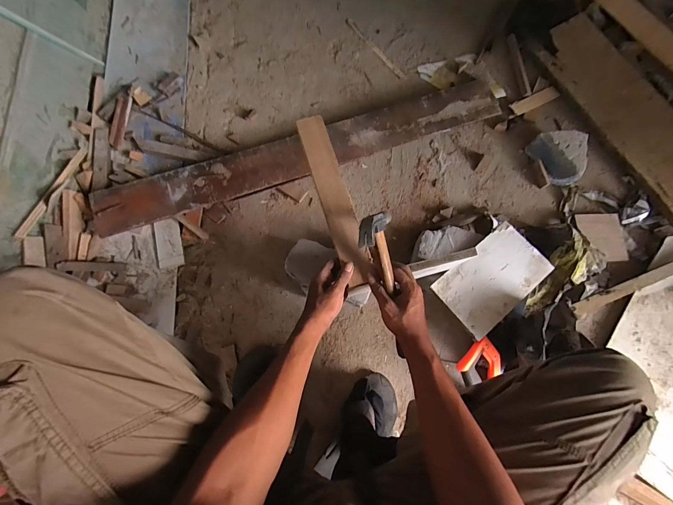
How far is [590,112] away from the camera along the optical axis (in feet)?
2.970

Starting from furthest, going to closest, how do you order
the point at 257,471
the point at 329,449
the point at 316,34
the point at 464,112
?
the point at 316,34 → the point at 464,112 → the point at 329,449 → the point at 257,471

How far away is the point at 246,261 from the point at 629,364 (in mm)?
712

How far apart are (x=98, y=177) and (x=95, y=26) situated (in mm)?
474

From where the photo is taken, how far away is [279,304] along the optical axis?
2.479 ft

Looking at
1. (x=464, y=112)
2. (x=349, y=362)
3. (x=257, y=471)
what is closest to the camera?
(x=257, y=471)

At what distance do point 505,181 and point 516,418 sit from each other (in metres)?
0.650

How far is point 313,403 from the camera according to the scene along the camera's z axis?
0.684 m

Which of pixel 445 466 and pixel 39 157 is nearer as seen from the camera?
pixel 445 466

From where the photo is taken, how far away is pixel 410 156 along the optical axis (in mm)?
871

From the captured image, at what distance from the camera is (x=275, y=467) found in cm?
34.3

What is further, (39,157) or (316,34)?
(316,34)

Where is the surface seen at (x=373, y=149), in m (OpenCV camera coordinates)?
(0.095, -0.266, 0.826)

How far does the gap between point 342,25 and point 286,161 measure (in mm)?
534

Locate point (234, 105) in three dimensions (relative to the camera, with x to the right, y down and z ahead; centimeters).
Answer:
(-28.8, -41.4, 89.7)

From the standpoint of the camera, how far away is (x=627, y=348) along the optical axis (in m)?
0.732

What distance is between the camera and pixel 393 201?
83.6cm

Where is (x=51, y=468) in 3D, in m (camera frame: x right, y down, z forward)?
(-0.234, 0.178, 0.262)

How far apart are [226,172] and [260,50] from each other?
440 millimetres

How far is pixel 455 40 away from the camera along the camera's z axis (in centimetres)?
97.4

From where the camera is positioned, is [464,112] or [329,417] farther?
[464,112]

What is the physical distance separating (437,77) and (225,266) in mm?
808

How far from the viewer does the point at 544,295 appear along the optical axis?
0.763 meters
